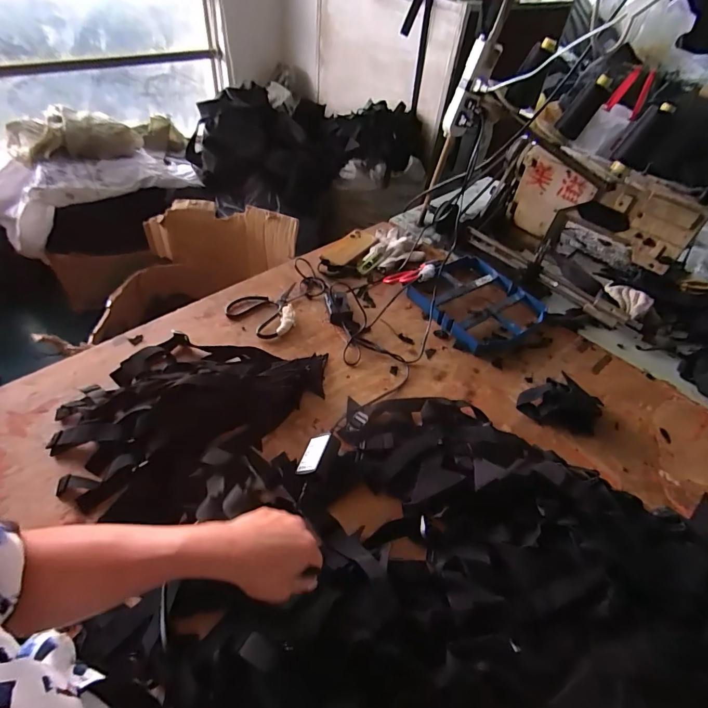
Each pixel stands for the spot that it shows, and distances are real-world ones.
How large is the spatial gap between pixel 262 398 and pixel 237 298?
270mm

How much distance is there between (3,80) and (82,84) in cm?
28.3

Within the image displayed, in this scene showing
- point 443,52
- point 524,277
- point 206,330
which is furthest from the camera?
point 443,52

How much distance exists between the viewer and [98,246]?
140.3cm

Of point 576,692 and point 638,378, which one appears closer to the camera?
point 576,692

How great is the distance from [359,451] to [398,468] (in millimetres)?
63

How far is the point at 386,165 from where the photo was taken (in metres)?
1.56

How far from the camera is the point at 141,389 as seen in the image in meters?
0.63

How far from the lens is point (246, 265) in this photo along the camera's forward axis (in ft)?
4.38

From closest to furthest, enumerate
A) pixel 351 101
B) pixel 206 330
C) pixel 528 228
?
pixel 206 330
pixel 528 228
pixel 351 101

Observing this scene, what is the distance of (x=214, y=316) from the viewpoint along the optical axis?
0.78 meters

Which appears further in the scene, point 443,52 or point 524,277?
point 443,52

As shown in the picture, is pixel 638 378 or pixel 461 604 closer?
pixel 461 604

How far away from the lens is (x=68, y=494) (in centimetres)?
52.9

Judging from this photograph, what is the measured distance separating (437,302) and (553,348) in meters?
0.25

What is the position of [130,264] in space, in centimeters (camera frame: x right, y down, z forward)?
(-81.1, -32.4, 145.7)

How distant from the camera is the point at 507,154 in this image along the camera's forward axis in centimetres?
103.3

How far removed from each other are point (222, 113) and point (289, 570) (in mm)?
1505

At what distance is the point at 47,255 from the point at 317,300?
3.760 feet

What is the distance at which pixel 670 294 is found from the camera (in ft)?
3.18

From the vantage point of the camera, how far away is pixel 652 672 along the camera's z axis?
409mm

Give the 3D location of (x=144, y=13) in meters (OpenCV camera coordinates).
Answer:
(-0.831, -1.347, 1.588)

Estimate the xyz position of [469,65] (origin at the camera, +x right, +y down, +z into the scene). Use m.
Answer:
(0.228, -0.572, 0.796)
